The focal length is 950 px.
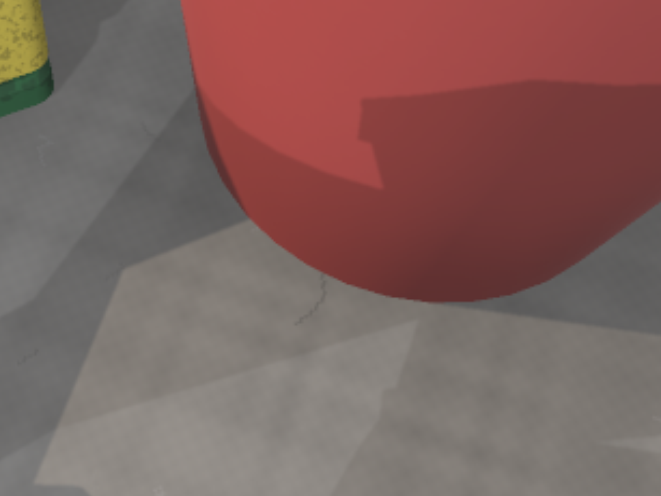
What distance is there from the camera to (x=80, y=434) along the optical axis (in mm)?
107

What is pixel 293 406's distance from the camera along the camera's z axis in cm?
11.3

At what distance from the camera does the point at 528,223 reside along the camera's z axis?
9.8 centimetres

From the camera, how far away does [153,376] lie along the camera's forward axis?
4.41 inches

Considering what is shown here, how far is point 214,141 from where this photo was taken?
119mm

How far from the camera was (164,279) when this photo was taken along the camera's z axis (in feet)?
0.387
